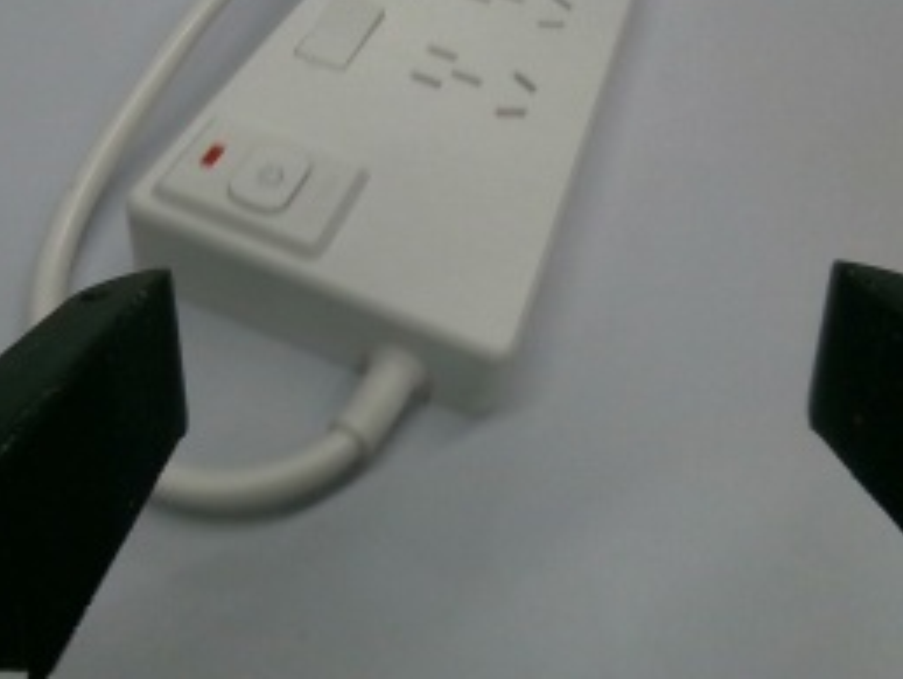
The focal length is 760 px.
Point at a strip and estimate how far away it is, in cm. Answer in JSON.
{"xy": [411, 117], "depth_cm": 18.4}
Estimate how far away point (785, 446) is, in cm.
17.5
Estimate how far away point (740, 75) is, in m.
0.265
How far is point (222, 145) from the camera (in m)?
0.165
